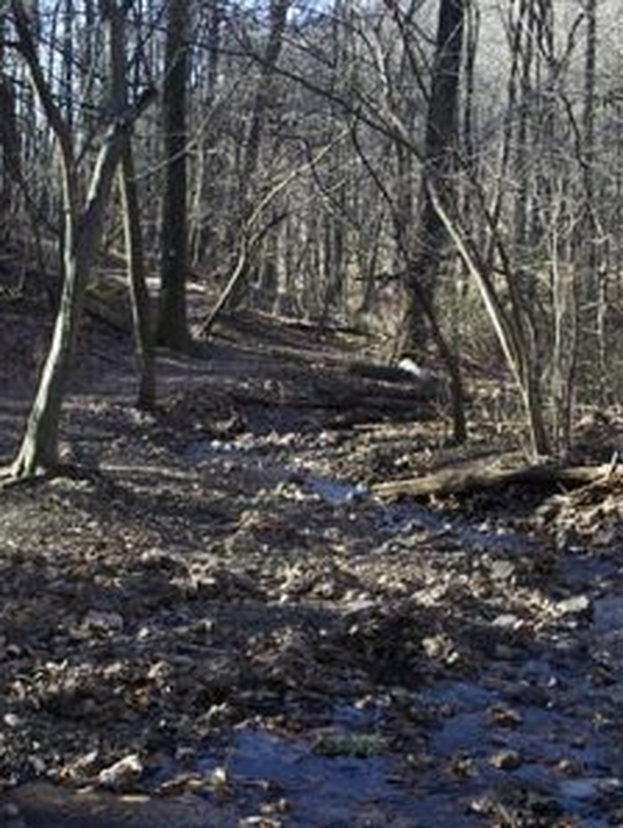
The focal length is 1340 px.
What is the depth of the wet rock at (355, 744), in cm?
630.9
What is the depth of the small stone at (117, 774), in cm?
585.9
